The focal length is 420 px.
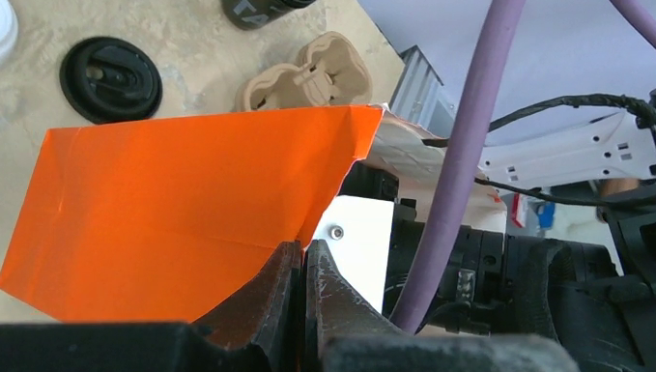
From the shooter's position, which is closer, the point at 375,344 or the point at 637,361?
the point at 375,344

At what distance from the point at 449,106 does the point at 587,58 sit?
243mm

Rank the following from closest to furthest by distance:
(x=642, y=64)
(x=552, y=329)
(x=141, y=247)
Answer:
(x=552, y=329), (x=141, y=247), (x=642, y=64)

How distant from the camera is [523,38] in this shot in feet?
2.186

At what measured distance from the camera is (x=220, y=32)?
484mm

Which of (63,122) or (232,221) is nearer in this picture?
(232,221)

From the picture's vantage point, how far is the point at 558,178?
430 millimetres

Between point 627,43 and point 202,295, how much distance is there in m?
0.706

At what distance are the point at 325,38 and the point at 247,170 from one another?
391 mm

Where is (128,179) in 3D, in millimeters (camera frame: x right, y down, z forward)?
(-104, -4, 215)

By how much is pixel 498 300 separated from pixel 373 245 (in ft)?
0.269

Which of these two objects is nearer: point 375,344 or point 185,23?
point 375,344

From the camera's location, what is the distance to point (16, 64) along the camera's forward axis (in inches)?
13.43

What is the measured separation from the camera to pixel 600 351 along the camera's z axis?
0.452 feet

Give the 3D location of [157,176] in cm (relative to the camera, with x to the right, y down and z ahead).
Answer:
(-8.4, -0.5, 20.3)

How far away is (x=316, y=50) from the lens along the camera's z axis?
0.506 meters

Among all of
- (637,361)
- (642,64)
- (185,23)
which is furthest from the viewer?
(642,64)

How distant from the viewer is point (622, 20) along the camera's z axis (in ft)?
1.916

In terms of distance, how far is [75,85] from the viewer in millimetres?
359

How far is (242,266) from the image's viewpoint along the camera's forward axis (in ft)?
0.547

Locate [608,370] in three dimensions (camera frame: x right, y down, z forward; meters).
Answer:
(0.087, 0.057, 0.129)

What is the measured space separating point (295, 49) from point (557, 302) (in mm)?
479

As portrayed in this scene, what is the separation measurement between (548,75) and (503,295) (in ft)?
2.048
